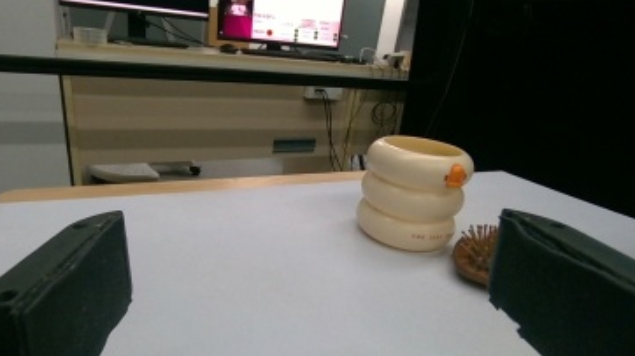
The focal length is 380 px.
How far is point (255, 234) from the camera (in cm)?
38.9
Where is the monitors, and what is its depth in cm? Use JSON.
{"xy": [281, 16], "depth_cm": 178.6}
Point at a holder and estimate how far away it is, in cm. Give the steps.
Position in the image: (414, 193)
Edges: (362, 184), (462, 204)
Span in the image = √((462 − 362)² + (204 − 184)²) = 102 px
Physical span ≈ 9.7 cm
Distance from the camera = focal length × physical span / span in the image = 380 × 9.7 / 102 = 36.1 cm
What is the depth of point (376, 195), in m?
0.378
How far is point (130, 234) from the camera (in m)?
0.366
